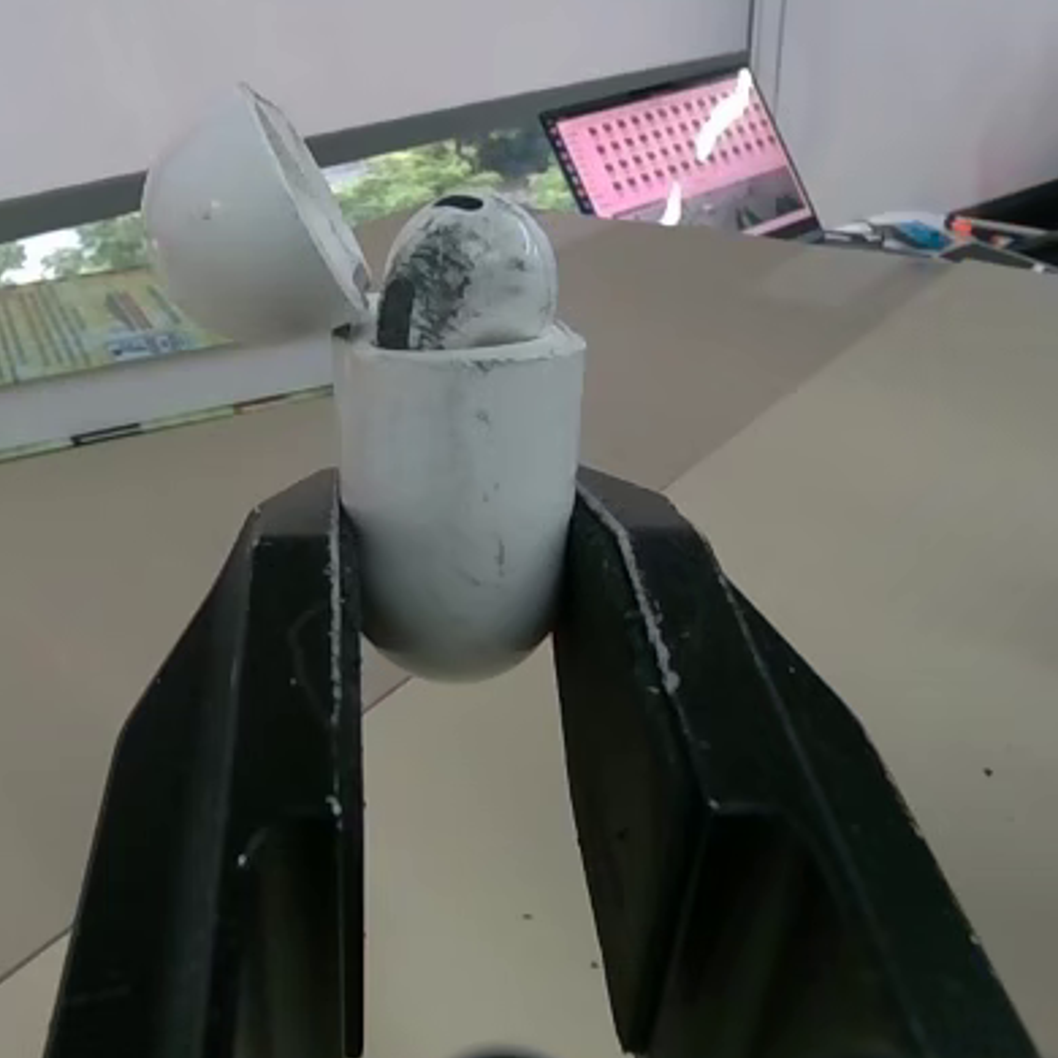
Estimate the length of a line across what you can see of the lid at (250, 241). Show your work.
Physical size ≈ 1.9 cm
Edges: (193, 127), (297, 335)
Size in pixels = √((297 − 193)² + (335 − 127)²) = 233 px
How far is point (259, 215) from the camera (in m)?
0.074
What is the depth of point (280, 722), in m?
0.062
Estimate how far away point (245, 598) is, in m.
0.070
